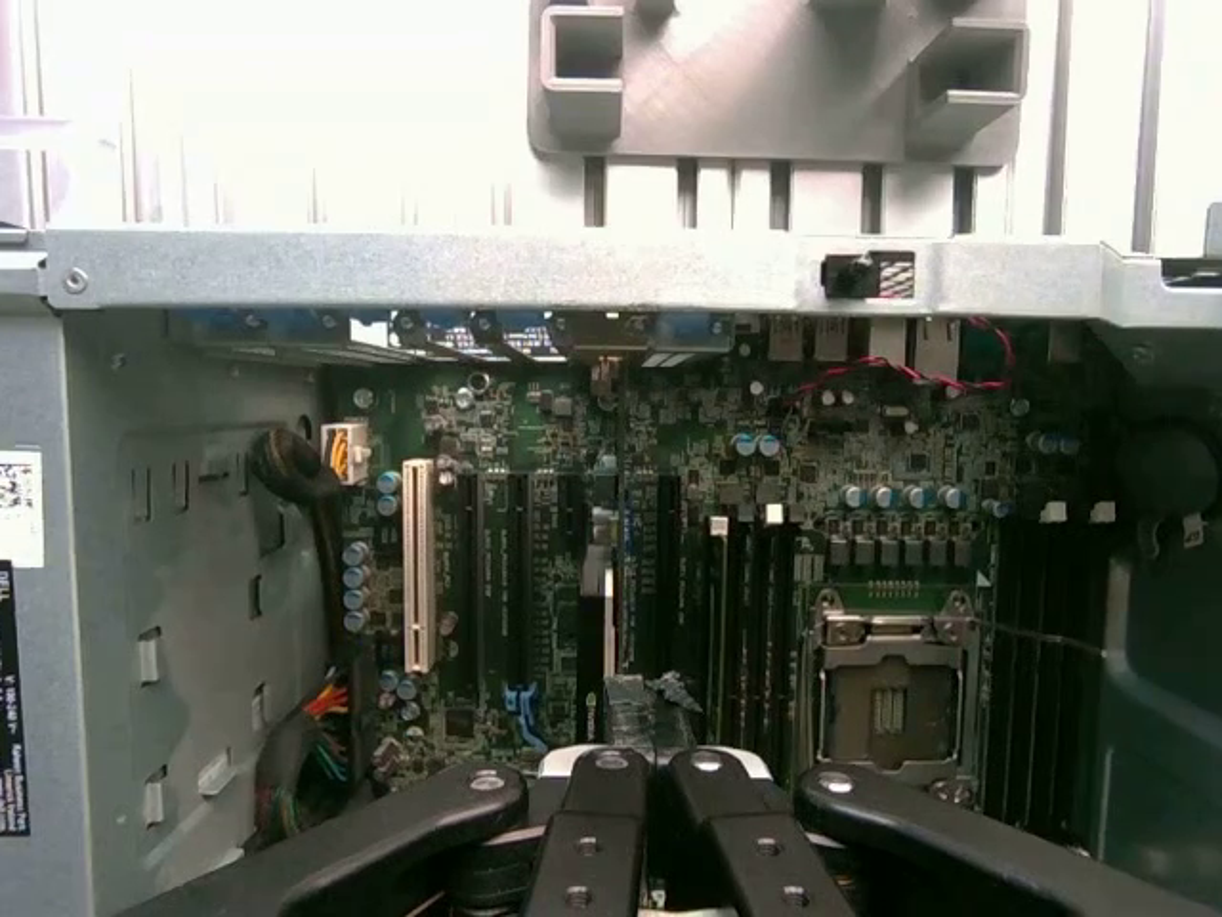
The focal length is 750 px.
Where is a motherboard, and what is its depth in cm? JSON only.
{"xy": [753, 526], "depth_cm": 30.7}
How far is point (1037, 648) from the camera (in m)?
0.316
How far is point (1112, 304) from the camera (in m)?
0.165
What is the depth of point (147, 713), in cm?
19.4
